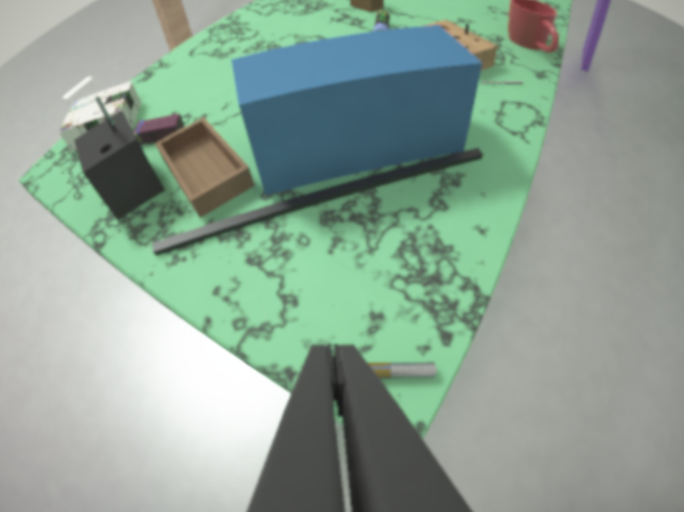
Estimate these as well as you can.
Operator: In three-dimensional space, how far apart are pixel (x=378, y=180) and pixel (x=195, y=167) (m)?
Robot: about 0.170m
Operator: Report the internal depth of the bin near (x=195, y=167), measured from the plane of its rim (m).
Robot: about 0.019m
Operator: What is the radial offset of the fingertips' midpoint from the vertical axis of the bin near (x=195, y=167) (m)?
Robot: about 0.236m
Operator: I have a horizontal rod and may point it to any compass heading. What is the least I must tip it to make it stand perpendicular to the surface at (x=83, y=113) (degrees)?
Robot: about 89°
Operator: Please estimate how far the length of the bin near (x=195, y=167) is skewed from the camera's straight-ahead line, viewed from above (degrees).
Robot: about 33°
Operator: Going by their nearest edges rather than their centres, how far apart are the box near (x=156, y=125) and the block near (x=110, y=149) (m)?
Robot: about 0.025m
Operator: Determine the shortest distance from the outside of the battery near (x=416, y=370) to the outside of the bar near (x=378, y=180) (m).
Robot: about 0.137m
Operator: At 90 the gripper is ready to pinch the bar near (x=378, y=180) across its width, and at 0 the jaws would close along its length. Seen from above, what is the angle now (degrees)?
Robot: about 17°
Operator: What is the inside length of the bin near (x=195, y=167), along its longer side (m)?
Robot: about 0.092m
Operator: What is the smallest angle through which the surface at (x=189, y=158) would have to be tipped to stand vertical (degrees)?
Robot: about 90°
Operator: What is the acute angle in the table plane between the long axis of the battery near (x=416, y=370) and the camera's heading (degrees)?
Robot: about 85°
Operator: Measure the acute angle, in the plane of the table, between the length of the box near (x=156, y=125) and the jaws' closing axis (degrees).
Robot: about 0°
